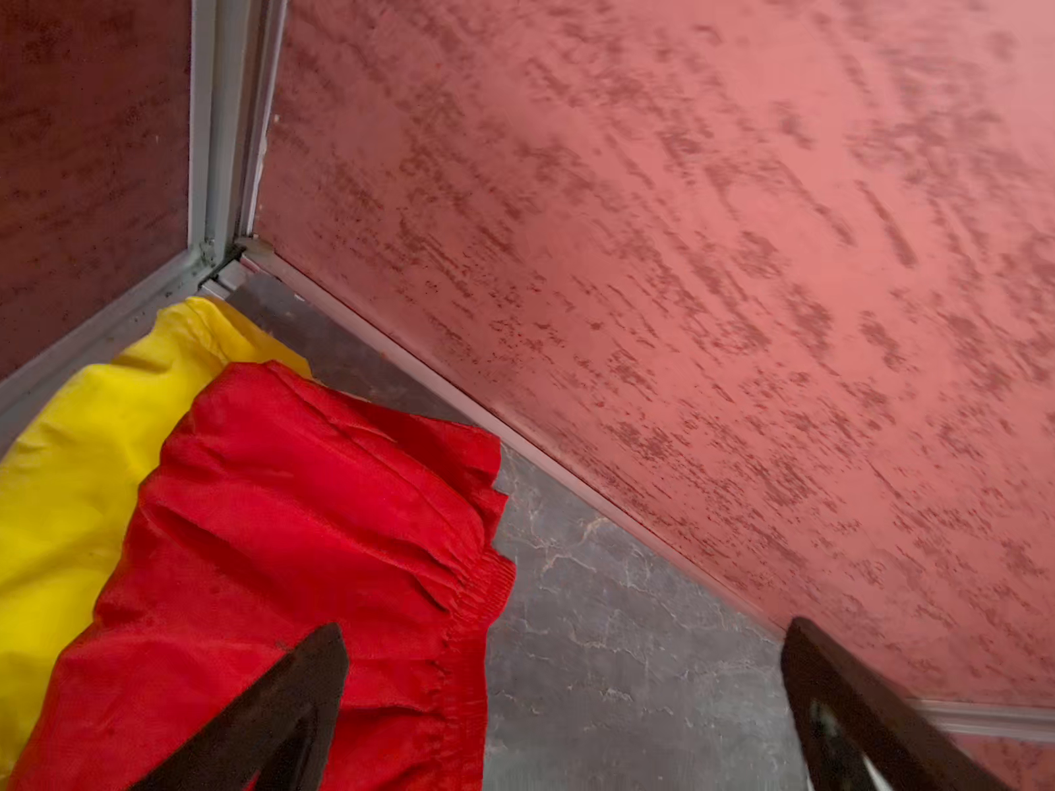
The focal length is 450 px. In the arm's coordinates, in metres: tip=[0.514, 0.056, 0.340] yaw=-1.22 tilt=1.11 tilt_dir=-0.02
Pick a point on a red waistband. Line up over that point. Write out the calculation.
Red waistband: pixel (475, 602)
Where the gripper would land: (287, 666)
Offset right in the image: about 0.108 m
Offset up in the image: about 0.039 m
Image right, in the arm's axes = (cos(yaw), sin(yaw)) = (cos(-1.22), sin(-1.22)) = (0.344, -0.939)
Image up, in the arm's axes = (-sin(yaw), cos(yaw)) = (0.939, 0.344)
Move = offset right * image right + offset up * image up = 0.108 * (0.344, -0.939) + 0.039 * (0.939, 0.344) = (0.074, -0.088) m
Goal = tip + move = (0.514, 0.056) + (0.074, -0.088) = (0.588, -0.032) m
Distance to move = sqrt(0.074^2 + (-0.088)^2) = 0.115 m
Lined up already (within 0.02 m)? 0.115 >= 0.02, so no
